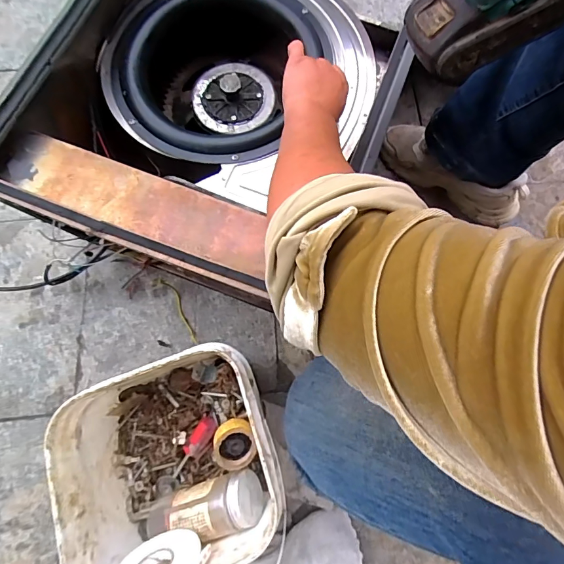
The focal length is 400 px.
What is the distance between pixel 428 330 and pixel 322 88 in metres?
0.341

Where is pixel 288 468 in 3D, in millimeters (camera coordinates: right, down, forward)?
(13, 233, 571)

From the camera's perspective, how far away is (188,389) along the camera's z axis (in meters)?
0.556

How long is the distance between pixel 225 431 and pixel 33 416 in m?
0.339

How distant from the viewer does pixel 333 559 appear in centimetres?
59.2

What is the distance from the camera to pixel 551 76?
1.083 ft

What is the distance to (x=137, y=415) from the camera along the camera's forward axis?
1.914ft

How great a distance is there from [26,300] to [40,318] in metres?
0.039

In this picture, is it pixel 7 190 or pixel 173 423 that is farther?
pixel 173 423

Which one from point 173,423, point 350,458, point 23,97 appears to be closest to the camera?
point 350,458

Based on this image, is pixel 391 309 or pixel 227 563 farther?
pixel 227 563

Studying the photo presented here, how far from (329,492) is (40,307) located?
1.764 ft

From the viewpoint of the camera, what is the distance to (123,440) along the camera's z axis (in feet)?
1.919

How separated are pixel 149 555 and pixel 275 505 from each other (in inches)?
5.56

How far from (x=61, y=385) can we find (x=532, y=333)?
0.696m

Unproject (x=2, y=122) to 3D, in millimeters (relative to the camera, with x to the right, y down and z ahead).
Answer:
(-295, -173, 425)

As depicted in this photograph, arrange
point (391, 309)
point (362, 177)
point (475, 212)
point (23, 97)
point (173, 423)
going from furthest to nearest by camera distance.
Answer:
1. point (475, 212)
2. point (173, 423)
3. point (23, 97)
4. point (362, 177)
5. point (391, 309)

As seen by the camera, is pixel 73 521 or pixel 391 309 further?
pixel 73 521

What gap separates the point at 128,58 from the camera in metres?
0.504

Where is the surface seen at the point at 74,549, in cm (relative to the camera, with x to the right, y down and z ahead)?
(-19.7, 25.0, 45.8)

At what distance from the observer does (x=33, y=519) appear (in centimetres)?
64.9

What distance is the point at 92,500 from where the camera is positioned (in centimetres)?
50.0

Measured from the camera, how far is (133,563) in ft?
1.538
